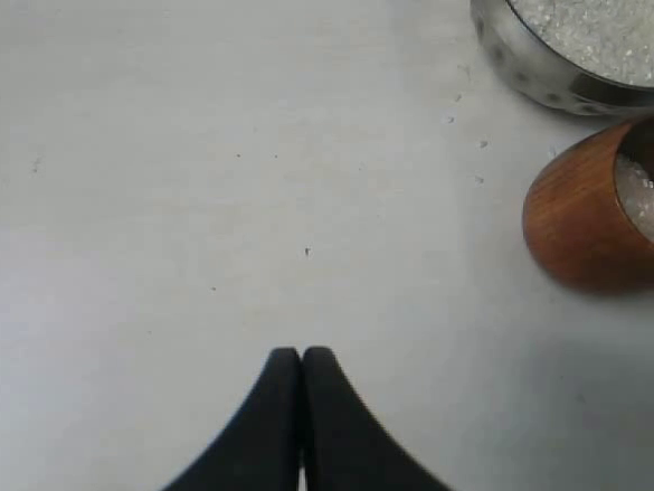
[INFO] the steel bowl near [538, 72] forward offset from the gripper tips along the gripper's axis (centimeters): 17
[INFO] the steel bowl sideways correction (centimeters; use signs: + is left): -11
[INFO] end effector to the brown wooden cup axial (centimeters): 12
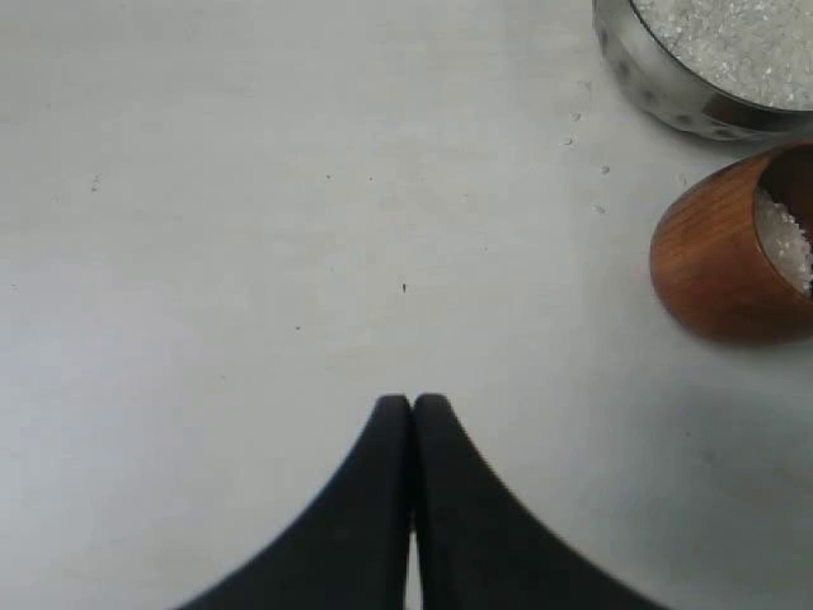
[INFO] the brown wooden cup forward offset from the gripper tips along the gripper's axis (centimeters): 12
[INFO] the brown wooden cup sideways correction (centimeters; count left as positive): -11
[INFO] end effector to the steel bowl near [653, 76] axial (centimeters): 17
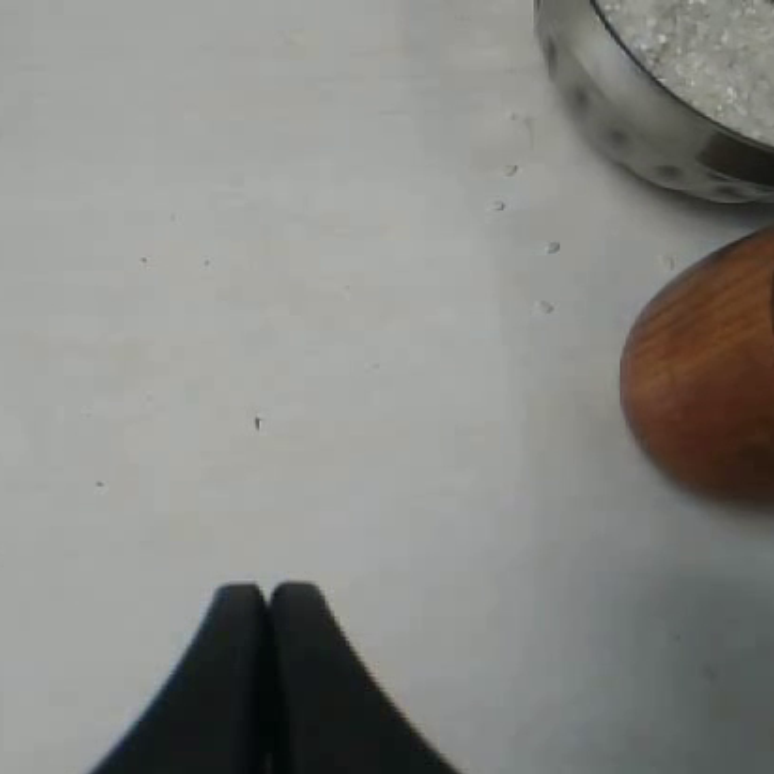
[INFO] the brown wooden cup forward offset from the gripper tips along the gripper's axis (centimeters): 12
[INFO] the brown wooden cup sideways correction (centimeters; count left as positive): -11
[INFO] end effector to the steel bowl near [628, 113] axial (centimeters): 17
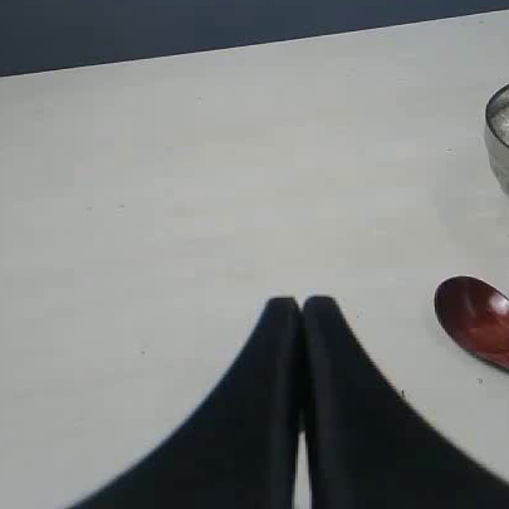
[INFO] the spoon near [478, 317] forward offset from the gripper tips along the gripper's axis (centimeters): 18
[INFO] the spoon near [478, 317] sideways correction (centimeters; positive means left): -10
